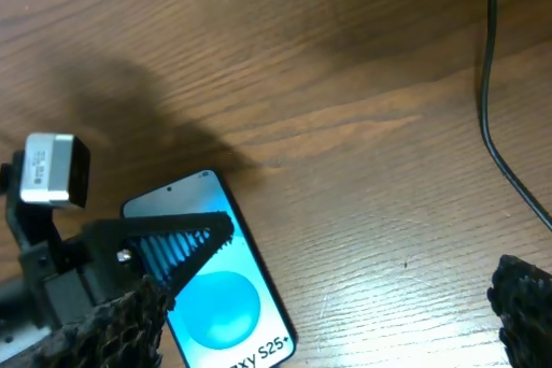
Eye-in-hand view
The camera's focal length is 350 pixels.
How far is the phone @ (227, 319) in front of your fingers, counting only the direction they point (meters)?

0.114 m

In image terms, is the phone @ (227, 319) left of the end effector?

yes

